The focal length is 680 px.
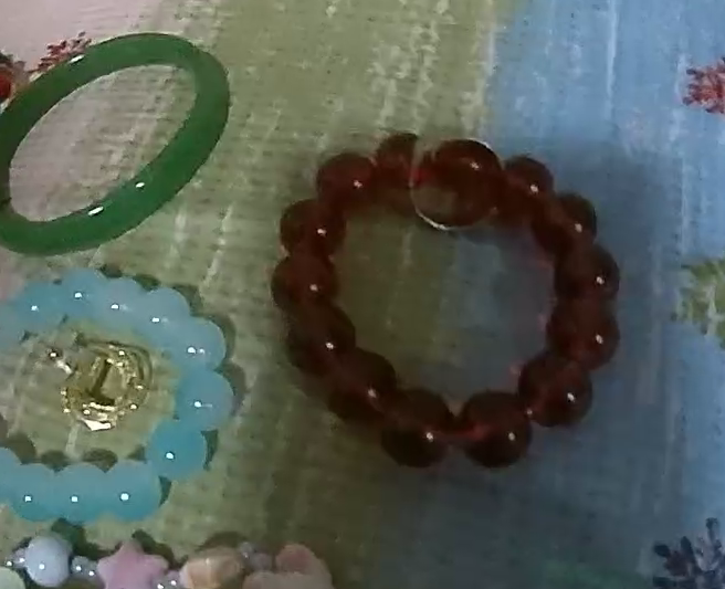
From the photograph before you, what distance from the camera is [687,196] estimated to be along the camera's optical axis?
0.135 m

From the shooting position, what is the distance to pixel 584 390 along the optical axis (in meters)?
0.117

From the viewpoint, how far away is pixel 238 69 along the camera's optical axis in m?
0.173

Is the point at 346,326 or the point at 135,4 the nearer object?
the point at 346,326

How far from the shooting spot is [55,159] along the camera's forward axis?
0.549 feet

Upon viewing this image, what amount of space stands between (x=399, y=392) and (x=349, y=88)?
0.081 m

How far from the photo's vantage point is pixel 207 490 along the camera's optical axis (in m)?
0.119

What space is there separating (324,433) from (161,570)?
0.039 metres

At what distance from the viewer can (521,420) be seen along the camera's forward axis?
0.113 m

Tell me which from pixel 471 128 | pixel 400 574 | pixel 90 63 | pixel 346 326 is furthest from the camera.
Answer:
pixel 90 63

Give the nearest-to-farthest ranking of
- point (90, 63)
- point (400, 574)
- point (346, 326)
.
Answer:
point (400, 574) < point (346, 326) < point (90, 63)

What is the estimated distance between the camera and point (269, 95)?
166mm

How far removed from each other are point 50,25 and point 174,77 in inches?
2.70

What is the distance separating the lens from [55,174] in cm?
16.5

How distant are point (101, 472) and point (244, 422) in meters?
0.031

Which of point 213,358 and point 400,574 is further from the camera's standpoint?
point 213,358

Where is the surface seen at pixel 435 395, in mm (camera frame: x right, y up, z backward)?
(13, -18, -119)

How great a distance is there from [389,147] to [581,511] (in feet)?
0.276

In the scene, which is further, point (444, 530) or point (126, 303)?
point (126, 303)

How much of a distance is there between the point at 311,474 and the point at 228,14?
137mm

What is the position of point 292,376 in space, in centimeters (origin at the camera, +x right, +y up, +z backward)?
(-1.3, -1.5, -12.8)

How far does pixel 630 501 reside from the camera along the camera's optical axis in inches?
4.21

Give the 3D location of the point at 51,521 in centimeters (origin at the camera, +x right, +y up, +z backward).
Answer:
(-6.3, -4.1, -11.9)
